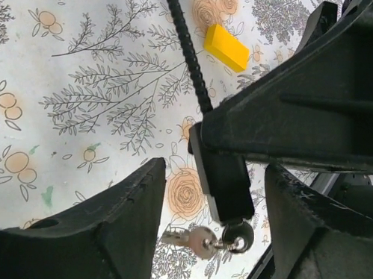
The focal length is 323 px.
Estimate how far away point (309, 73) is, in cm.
13.0
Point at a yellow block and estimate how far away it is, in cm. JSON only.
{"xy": [226, 46], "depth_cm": 31.2}
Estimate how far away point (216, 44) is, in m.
0.30
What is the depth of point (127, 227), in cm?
8.5
